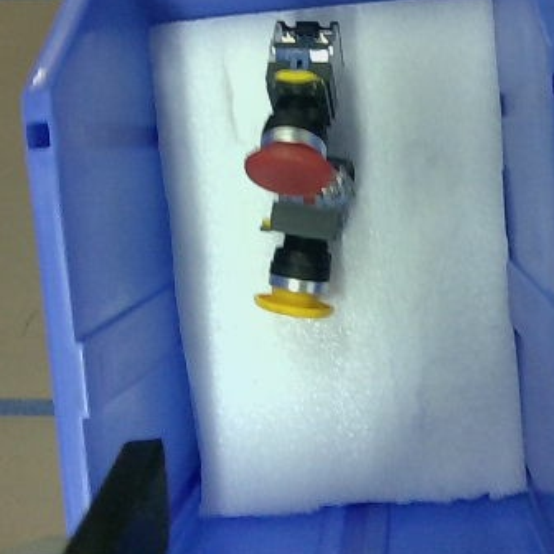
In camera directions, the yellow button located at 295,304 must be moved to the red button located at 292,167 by 0 centimetres left, 7 centimetres up and 2 centimetres back.
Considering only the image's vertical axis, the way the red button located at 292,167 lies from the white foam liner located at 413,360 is up.
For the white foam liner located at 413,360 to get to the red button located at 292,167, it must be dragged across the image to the left.
